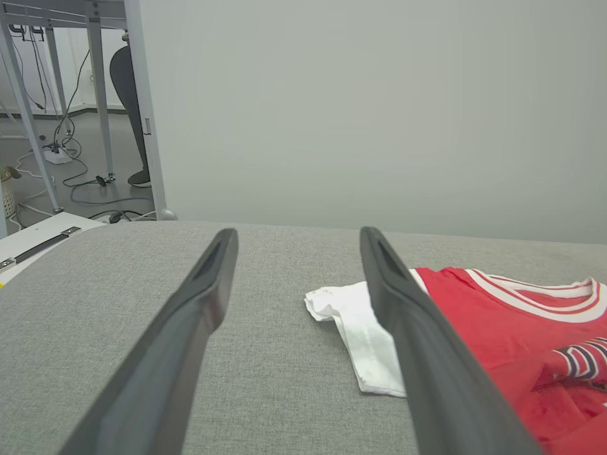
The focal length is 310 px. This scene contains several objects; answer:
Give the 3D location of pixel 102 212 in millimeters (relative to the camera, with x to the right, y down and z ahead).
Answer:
(-721, -55, 1054)

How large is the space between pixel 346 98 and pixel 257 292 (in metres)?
0.399

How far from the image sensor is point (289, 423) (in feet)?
0.657

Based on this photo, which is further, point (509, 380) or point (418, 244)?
point (418, 244)

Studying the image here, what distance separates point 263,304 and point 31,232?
0.699m

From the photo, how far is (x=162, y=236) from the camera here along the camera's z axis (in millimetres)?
387

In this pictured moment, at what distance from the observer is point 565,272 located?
1.299ft

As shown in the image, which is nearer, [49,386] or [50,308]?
[49,386]

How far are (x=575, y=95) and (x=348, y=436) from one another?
0.661 meters

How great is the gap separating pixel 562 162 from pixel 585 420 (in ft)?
1.842

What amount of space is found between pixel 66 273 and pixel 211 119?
369mm

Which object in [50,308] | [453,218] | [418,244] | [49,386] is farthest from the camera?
[453,218]

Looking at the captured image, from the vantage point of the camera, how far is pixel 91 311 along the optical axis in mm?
267

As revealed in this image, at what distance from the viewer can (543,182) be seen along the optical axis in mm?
608

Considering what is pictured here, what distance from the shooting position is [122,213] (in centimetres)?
97.0

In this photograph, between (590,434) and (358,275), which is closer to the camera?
(590,434)

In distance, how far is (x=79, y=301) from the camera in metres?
0.278

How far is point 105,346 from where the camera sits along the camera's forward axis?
23.6 centimetres

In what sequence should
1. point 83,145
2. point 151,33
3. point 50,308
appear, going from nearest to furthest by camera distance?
1. point 50,308
2. point 151,33
3. point 83,145

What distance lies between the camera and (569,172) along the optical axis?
59.8 cm

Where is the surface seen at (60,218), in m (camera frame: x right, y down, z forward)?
(-0.605, -0.021, 0.721)

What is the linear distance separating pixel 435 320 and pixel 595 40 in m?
0.690

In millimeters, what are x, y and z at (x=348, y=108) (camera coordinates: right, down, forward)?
(81, -214, 551)
